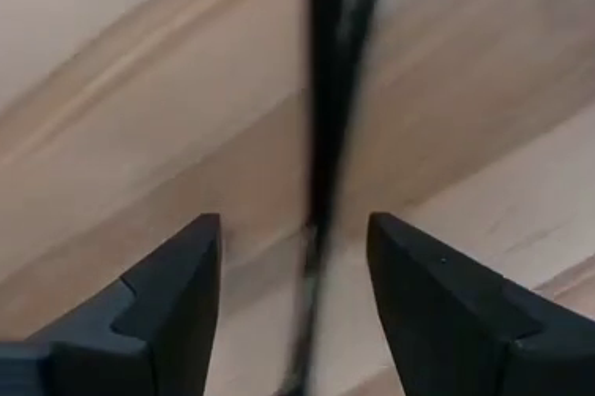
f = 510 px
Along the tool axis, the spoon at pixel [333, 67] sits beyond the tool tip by 0.8 centimeters.
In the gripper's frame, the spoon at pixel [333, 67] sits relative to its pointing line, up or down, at 3.5 centimeters up.
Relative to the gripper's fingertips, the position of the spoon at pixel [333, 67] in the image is higher.
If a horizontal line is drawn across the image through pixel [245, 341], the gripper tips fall above it.
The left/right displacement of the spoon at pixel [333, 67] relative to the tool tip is 0.6 centimeters to the right.
